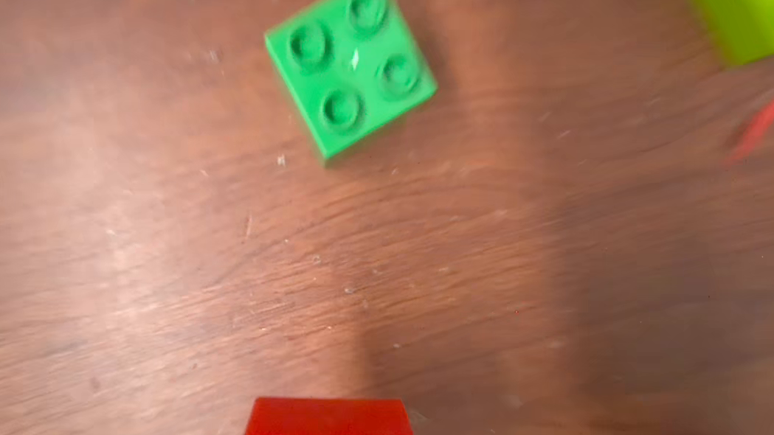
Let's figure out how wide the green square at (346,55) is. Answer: I'd say 34 mm.
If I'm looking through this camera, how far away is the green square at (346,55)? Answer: Looks like 129 mm.
